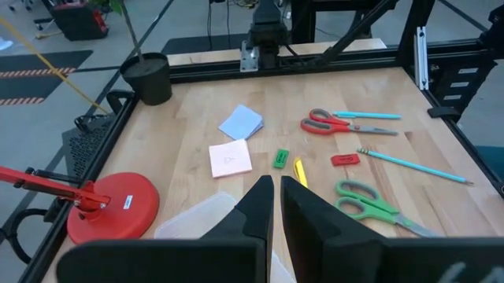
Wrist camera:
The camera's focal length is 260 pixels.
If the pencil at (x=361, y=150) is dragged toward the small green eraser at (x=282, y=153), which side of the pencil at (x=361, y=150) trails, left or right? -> right
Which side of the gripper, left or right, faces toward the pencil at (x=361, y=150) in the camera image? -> right
